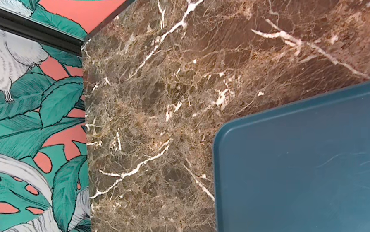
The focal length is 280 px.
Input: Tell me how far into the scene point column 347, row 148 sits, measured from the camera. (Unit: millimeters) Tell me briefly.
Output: From the viewpoint of this photo, point column 347, row 148 is 287 mm away.
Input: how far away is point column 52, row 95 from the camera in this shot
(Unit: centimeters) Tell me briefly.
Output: Point column 52, row 95 has a depth from the camera of 71 cm.
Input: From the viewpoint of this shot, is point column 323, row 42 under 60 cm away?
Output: Yes
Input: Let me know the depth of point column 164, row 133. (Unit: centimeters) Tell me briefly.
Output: In camera coordinates, point column 164, row 133 has a depth of 49 cm.
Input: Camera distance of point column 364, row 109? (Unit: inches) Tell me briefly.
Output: Point column 364, row 109 appears at a camera distance of 11 in.
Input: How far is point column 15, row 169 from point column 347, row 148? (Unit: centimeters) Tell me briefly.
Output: Between point column 15, row 169 and point column 347, row 148, the distance is 63 cm.
